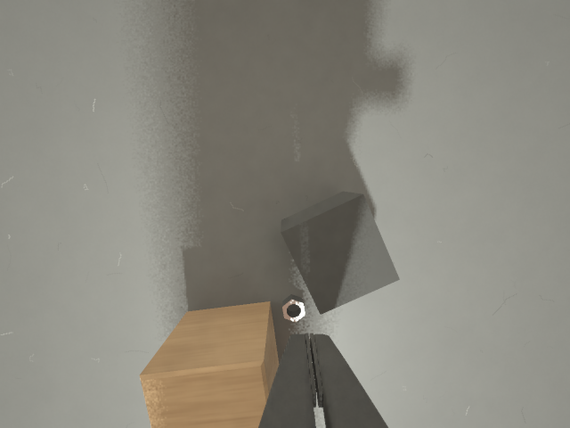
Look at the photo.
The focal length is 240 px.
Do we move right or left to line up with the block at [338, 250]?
right
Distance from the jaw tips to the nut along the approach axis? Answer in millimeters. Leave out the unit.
36
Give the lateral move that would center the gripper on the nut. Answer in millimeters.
left: 6
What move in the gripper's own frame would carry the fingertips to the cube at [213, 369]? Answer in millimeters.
left: 40, then down: 5, then back: 13
